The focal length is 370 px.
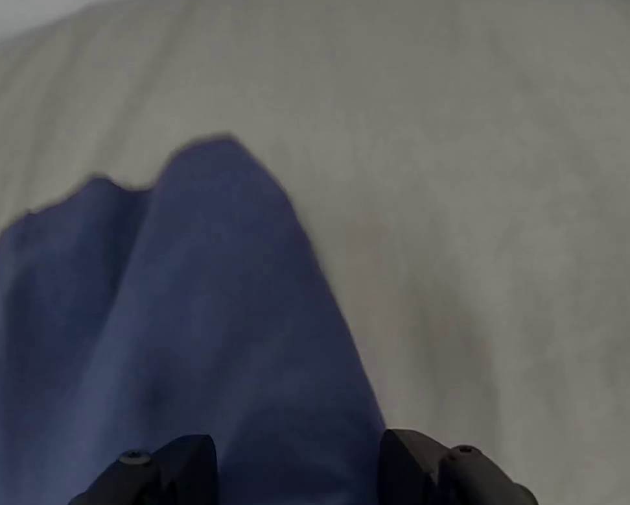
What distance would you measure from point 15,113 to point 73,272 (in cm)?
18.0

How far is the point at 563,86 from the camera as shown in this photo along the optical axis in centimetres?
19.2

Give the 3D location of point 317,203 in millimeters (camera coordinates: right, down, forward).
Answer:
(1, -20, 149)

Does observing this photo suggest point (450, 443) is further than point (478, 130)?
No

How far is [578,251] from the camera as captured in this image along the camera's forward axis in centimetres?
12.9

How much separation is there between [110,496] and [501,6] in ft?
1.378

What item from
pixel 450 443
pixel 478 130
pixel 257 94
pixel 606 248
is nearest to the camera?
pixel 450 443

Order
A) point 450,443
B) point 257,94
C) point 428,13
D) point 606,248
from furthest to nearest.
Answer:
point 428,13, point 257,94, point 606,248, point 450,443

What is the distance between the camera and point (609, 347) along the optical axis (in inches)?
4.23

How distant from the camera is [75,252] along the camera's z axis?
0.186m

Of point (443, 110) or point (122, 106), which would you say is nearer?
point (443, 110)

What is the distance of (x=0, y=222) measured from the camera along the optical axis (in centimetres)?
16.0

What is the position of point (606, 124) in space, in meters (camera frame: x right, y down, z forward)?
(0.178, -0.081, 0.172)

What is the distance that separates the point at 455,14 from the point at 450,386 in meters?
0.289

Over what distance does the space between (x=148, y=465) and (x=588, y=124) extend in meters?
0.266

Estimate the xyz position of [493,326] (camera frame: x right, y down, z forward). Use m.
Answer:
(0.062, 0.025, 0.116)

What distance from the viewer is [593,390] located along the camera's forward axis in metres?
0.100

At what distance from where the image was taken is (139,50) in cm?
25.5

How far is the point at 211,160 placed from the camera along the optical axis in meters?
0.180

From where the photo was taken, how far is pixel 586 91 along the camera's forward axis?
0.190 m

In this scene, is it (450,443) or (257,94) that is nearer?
(450,443)

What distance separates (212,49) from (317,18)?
0.278 ft

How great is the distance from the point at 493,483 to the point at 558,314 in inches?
2.71
